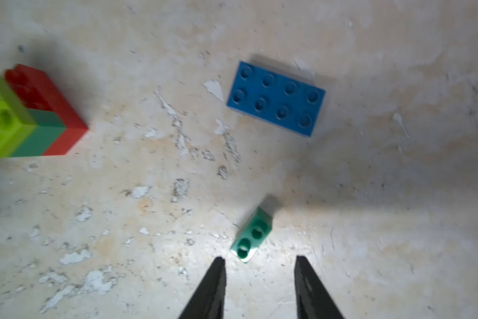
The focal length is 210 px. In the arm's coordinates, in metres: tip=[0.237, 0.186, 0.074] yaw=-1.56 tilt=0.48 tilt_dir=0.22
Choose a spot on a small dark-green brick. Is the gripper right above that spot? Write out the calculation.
Small dark-green brick: pixel (251, 234)
Going straight down, the gripper lands at: (262, 228)
Error right in the picture ≈ -0.008 m
Error up in the picture ≈ -0.004 m
Picture right, in the arm's axes = (cos(yaw), sin(yaw)) = (cos(-1.56), sin(-1.56)) = (0.011, -1.000)
Picture up, in the arm's axes = (-sin(yaw), cos(yaw)) = (1.000, 0.011)
Move = error right · picture right + error up · picture up = -0.008 · (0.011, -1.000) + (-0.004) · (1.000, 0.011) = (-0.004, 0.008) m
Target = tip + move = (0.237, 0.186) + (-0.004, 0.008) = (0.233, 0.194) m
Length of the move = √((-0.004)² + 0.008²) = 0.009 m
Lined up (within 0.02 m)? 0.009 < 0.02, so yes
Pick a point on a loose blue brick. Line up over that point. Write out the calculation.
Loose blue brick: pixel (275, 97)
Going straight down, the gripper lands at: (262, 228)
Error right in the picture ≈ 0.009 m
Error up in the picture ≈ 0.084 m
Picture right, in the arm's axes = (cos(yaw), sin(yaw)) = (cos(-1.56), sin(-1.56)) = (0.011, -1.000)
Picture up, in the arm's axes = (-sin(yaw), cos(yaw)) = (1.000, 0.011)
Move = error right · picture right + error up · picture up = 0.009 · (0.011, -1.000) + 0.084 · (1.000, 0.011) = (0.084, -0.008) m
Target = tip + move = (0.237, 0.186) + (0.084, -0.008) = (0.321, 0.178) m
Length of the move = √(0.084² + (-0.008)²) = 0.084 m
Already lined up (within 0.02 m)? 0.084 ≥ 0.02, so no
